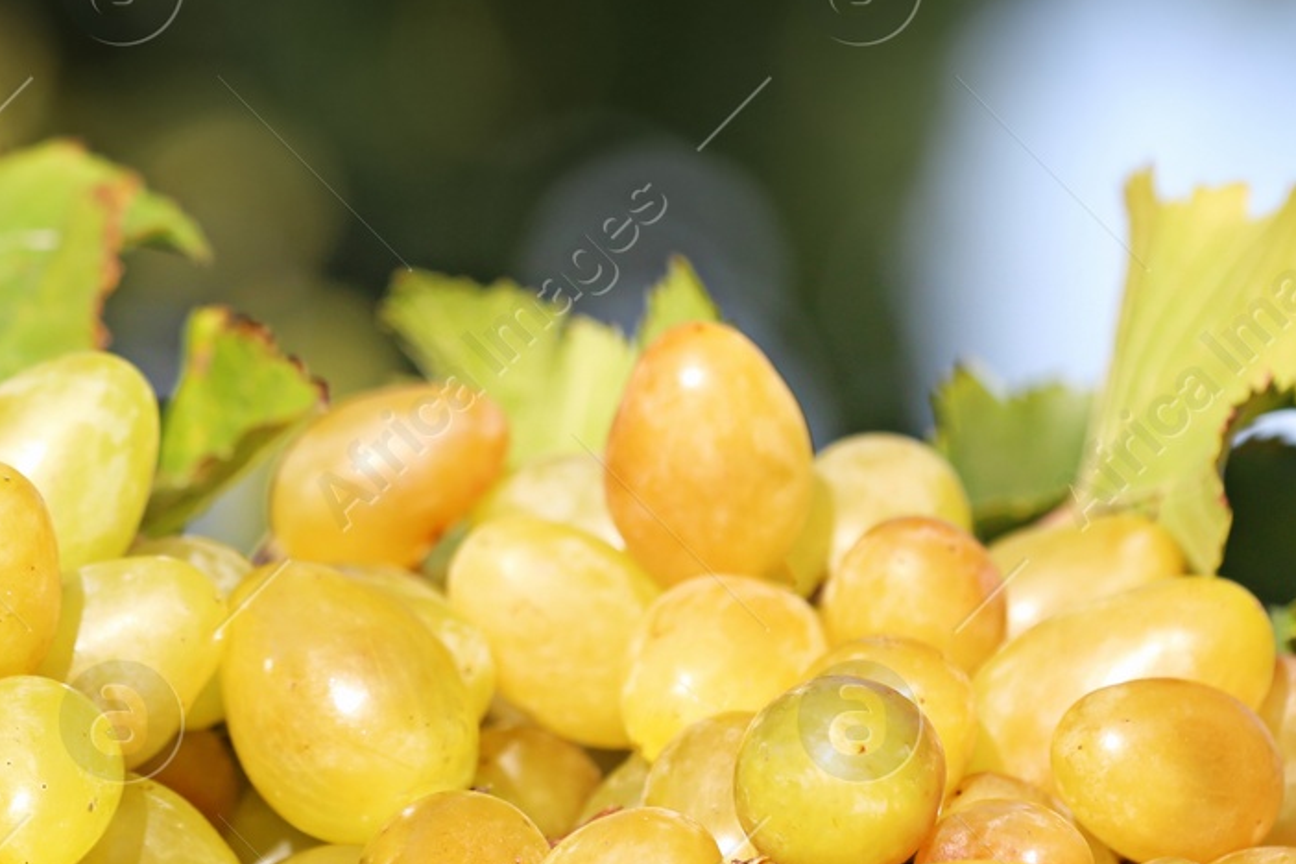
Prompt: Which is more close to camera, the green grape seen at 342,702 or the spot at pixel 536,335? Reply in plain English.
Response: Should be the green grape seen at 342,702.

Prompt: How far does the camera sit from the spot at pixel 1169,226? Give it in centimetres. Reply in plain English.
Response: The spot at pixel 1169,226 sits about 25.8 cm away.

Prompt: What's the distance to the spot at pixel 440,418 from the camera position? Give it in centimetres. Reply in plain English.
Response: It's roughly 24.3 cm from the lens.

Prompt: If I drew a straight line from the spot at pixel 1169,226 to the green grape seen at 342,702, how long would it be? Give it in centimetres. Reply in plain English.
Response: 10.5 cm

Prompt: Estimate depth: the spot at pixel 458,436. Give it in centimetres. Reply in plain English.
Response: About 24.3 cm.

Prompt: Estimate the true distance between the spot at pixel 458,436 and the spot at pixel 536,335. Give it in centimetres. Reply in plain English.
Response: Roughly 4.3 cm in a straight line.

